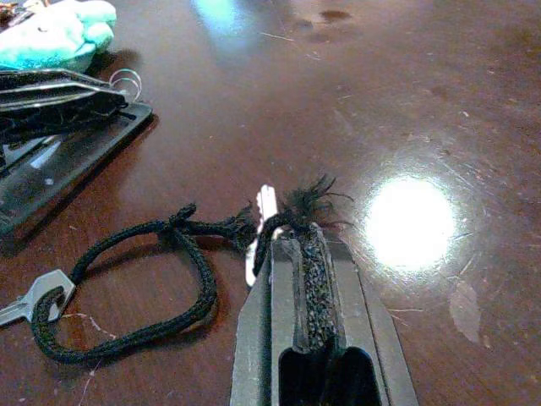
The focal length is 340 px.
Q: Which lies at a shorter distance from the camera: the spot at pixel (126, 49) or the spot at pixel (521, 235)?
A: The spot at pixel (521, 235), it seems.
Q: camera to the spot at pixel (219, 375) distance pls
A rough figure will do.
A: Looks like 111 mm.
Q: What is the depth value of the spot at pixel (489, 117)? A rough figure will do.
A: Estimated at 147 mm.
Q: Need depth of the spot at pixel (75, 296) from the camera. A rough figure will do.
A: 149 mm from the camera.
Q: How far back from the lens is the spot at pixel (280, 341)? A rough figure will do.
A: Approximately 66 mm.
